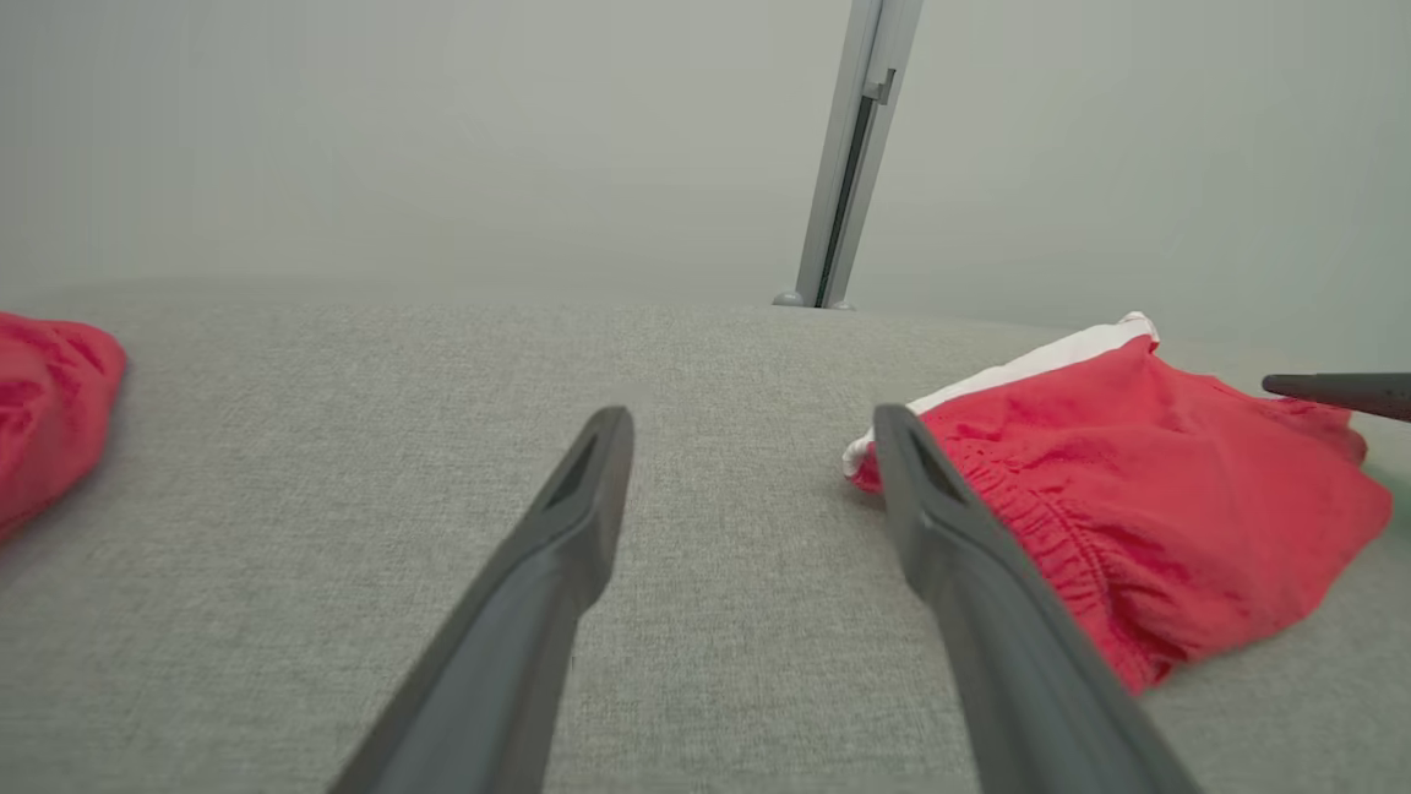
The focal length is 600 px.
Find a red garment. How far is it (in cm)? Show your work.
Location: (1185, 498)
Endpoints: (1089, 359), (1293, 621)
Apparent span = √((1293 - 1089)² + (621 - 359)²) = 332 px
True span ≈ 13.3 cm
Distance from the camera = focal length · true span / apparent span = 600 · 13.3 / 332 = 24.0 cm
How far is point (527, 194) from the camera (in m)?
0.644
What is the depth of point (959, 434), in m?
0.231
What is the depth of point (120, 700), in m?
0.144
